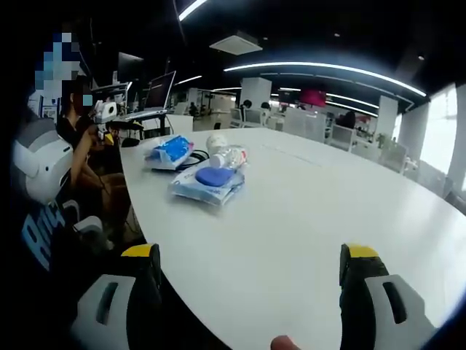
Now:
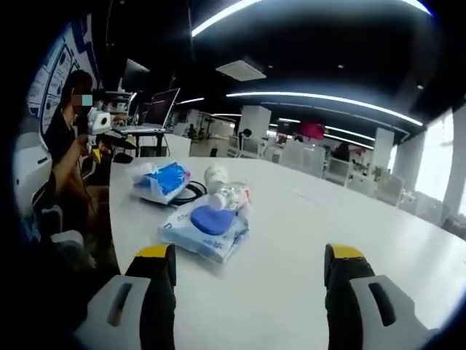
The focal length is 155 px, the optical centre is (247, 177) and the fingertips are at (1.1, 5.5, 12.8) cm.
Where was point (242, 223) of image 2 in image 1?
[239, 178]
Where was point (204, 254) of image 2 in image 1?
[206, 199]
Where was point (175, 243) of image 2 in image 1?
[182, 194]
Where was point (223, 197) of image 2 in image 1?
[222, 157]
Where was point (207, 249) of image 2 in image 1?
[208, 194]
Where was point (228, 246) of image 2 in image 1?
[225, 192]
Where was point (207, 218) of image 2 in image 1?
[209, 175]
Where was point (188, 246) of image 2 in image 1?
[192, 195]
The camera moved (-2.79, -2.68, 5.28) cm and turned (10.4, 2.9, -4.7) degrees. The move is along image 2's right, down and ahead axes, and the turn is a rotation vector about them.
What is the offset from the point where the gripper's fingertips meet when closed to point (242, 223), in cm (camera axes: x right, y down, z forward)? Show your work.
In image 1: (239, 178)
Lens distortion: too large to triangulate
Depth ≈ 28.9 cm
Right of the camera ≈ -1.1 cm
Down from the camera ≈ 8.8 cm
Offset = (right, down, depth) − fingertips = (-1.1, 8.8, 28.9) − (1.1, 5.5, 12.8) = (-2.2, 3.3, 16.1) cm
Would the fingertips close on that exact spot? no
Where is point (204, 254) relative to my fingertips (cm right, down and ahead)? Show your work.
In image 1: (206, 199)
Lens distortion: too large to triangulate
Depth ≈ 17.7 cm
Right of the camera ≈ -5.5 cm
Down from the camera ≈ 9.9 cm
Offset = (right, down, depth) − fingertips = (-5.5, 9.9, 17.7) − (1.1, 5.5, 12.8) = (-6.6, 4.4, 4.9) cm
Would the fingertips close on that exact spot? no
